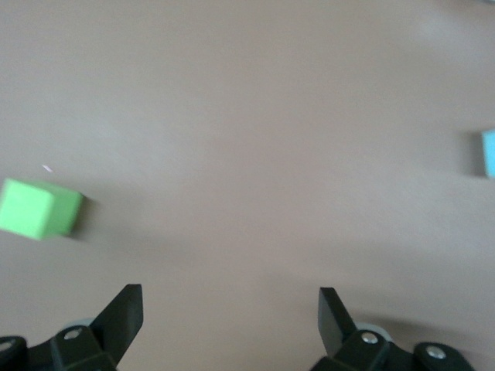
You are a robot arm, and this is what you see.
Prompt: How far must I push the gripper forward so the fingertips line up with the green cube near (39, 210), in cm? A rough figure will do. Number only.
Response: 20

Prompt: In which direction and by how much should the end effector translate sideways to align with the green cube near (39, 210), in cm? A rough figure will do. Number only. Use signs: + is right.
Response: -25

